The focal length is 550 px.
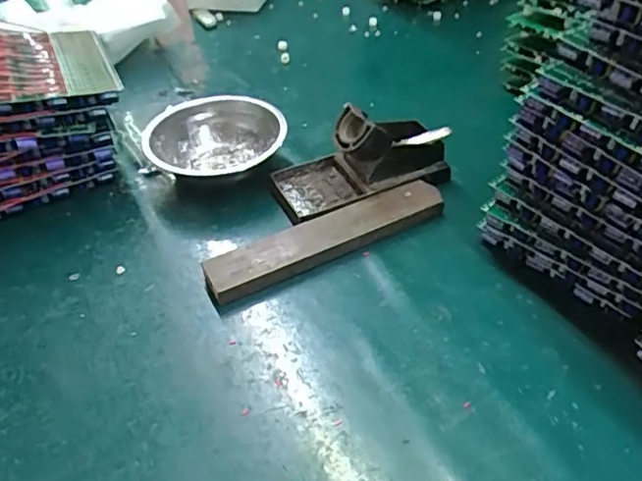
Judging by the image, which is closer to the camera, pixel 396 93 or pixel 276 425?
pixel 276 425

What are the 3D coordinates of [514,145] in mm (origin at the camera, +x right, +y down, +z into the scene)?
(135, -66, 384)

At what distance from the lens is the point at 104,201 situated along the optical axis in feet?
1.606

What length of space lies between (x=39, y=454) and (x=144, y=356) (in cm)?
8.1

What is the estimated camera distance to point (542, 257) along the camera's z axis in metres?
0.399

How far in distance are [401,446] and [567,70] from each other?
25.0 cm

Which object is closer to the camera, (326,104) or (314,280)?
(314,280)

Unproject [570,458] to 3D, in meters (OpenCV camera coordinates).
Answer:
(0.142, 0.124, 0.313)

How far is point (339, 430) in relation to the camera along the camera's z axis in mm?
330

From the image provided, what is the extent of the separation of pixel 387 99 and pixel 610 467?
426mm

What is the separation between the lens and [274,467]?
0.314m

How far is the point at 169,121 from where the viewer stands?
1.729 ft

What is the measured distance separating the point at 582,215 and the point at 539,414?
0.449 feet

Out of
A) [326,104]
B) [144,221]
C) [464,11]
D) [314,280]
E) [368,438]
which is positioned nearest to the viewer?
[368,438]

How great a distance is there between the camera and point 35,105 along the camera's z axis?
1.410ft

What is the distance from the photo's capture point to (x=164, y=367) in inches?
14.33

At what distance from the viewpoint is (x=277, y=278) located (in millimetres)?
412

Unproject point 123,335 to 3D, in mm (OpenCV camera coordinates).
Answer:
(-137, 66, 382)

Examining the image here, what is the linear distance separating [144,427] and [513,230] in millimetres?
285

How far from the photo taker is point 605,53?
336mm

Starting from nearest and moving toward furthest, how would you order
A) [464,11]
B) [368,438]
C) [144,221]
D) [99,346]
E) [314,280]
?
[368,438], [99,346], [314,280], [144,221], [464,11]

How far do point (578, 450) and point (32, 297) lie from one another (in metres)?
0.384

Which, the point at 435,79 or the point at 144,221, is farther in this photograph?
the point at 435,79
